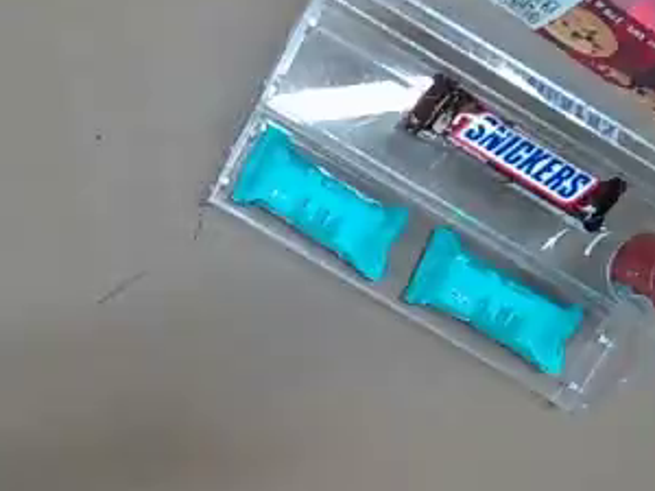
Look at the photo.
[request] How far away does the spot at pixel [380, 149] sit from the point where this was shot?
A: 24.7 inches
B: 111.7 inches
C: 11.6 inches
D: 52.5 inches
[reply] A
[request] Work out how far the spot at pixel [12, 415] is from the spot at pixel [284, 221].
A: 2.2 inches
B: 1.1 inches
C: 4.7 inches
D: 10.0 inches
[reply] D
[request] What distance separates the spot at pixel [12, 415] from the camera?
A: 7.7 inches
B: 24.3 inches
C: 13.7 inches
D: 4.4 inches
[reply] B
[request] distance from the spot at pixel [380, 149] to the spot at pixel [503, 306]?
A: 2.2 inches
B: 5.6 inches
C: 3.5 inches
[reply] B
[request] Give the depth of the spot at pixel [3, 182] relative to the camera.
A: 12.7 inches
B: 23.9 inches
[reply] B
